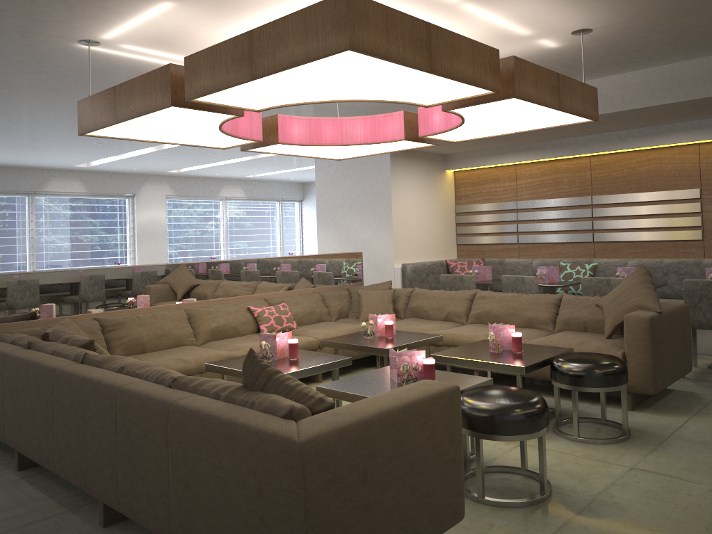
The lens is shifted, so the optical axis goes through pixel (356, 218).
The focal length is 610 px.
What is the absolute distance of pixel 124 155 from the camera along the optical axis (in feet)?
31.1

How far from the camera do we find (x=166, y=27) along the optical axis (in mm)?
3771

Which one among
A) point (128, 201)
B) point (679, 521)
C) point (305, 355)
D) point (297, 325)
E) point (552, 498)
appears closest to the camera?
point (679, 521)

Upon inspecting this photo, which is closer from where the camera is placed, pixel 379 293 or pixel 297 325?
pixel 297 325

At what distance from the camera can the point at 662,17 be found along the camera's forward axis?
153 inches

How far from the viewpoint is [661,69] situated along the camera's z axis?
16.6ft

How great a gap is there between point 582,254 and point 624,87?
86.2 inches

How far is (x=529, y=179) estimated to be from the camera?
23.8 feet

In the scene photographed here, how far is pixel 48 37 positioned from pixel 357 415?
129 inches

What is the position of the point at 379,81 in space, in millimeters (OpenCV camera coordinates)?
(113, -646, 2900)

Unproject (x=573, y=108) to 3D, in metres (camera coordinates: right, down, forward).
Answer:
(1.36, -0.68, 3.83)

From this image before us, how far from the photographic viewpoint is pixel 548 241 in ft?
23.2

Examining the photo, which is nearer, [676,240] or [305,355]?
[305,355]

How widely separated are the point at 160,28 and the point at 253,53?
1355 mm

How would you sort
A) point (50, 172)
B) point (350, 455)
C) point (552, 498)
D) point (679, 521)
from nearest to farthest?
point (350, 455), point (679, 521), point (552, 498), point (50, 172)

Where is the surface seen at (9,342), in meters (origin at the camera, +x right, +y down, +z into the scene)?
(-2.03, 0.72, 3.59)

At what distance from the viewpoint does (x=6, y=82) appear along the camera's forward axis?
490 centimetres

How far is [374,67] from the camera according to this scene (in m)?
2.64

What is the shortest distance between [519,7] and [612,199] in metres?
3.60

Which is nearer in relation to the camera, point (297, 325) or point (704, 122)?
point (297, 325)

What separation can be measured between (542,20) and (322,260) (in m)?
3.22

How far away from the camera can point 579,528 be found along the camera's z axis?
7.95 ft

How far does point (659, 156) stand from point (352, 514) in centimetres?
565
